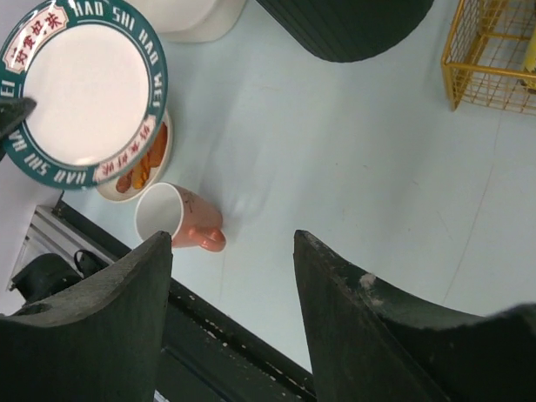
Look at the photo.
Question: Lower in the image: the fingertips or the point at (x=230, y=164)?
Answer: The fingertips.

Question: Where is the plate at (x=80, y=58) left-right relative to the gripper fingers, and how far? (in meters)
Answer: 0.16 m to the left.

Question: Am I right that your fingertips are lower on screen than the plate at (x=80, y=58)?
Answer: Yes.

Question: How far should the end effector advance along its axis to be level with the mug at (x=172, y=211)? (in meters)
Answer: 0.23 m.

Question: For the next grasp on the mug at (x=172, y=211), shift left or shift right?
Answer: Left.

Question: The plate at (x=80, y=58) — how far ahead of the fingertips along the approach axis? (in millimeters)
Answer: 271 mm.

